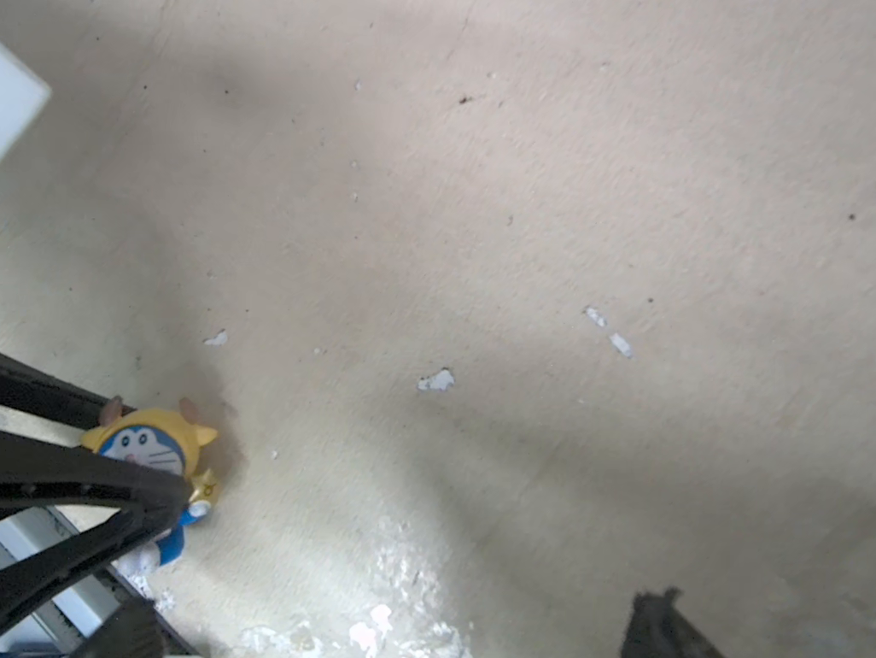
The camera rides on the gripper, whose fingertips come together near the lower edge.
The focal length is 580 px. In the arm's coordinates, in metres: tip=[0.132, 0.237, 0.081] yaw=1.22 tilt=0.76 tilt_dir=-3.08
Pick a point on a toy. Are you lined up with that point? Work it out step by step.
Toy: at (160, 438)
Where the gripper would land if lowered vertically: (478, 558)
Offset right in the picture ≈ -0.087 m
Offset up in the picture ≈ 0.031 m
Picture right, in the arm's axes = (cos(yaw), sin(yaw)) = (cos(1.22), sin(1.22)) = (0.344, 0.939)
Picture up, in the arm's axes = (-sin(yaw), cos(yaw)) = (-0.939, 0.344)
Move = offset right · picture right + offset up · picture up = -0.087 · (0.344, 0.939) + 0.031 · (-0.939, 0.344) = (-0.059, -0.071) m
Goal = tip + move = (0.132, 0.237) + (-0.059, -0.071) = (0.073, 0.166) m
Length of the move = √((-0.059)² + (-0.071)²) = 0.092 m
Lined up (within 0.02 m)? 0.092 ≥ 0.02, so no
